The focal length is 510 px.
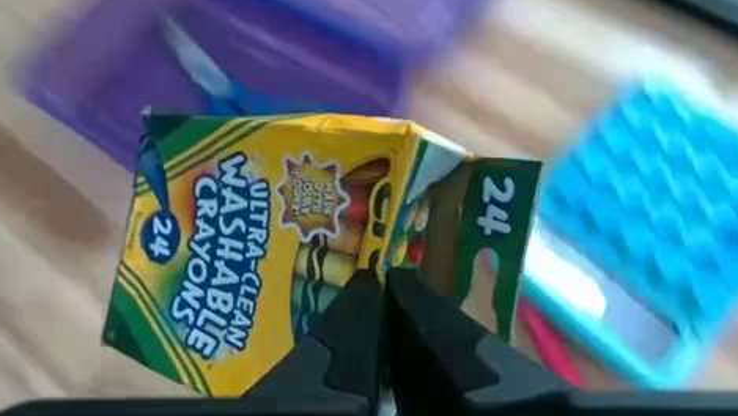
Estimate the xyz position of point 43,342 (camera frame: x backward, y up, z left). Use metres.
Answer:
(-0.287, -0.079, 0.192)

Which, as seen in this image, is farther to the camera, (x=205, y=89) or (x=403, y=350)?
(x=205, y=89)

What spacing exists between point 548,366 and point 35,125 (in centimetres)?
36.1

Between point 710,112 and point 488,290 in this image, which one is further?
point 710,112

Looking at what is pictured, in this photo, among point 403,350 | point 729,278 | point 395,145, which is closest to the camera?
point 403,350

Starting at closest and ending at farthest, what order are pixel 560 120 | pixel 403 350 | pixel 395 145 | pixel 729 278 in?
pixel 403 350 < pixel 395 145 < pixel 729 278 < pixel 560 120

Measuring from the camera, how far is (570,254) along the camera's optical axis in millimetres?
290

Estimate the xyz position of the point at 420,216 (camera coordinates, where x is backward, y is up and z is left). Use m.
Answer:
(-0.119, -0.002, -0.012)

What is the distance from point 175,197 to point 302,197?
39 millimetres

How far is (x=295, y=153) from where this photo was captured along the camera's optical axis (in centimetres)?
11.9

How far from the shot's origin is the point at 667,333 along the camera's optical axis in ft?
0.918

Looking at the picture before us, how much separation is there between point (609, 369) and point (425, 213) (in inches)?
8.32

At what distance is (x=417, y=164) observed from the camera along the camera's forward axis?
0.363 feet

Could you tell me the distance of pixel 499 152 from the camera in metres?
0.322

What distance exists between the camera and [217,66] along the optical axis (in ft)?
1.136

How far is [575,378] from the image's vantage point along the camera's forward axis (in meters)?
0.276

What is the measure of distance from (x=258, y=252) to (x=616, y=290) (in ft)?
0.762

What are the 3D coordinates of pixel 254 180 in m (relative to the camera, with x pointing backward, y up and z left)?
(-0.123, 0.007, 0.028)

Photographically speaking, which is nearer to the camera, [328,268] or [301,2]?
[328,268]

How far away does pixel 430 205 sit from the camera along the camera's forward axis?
0.399ft

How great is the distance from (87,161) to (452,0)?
27.3 centimetres

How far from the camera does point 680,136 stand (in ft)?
1.006

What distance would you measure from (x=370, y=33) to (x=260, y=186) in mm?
260
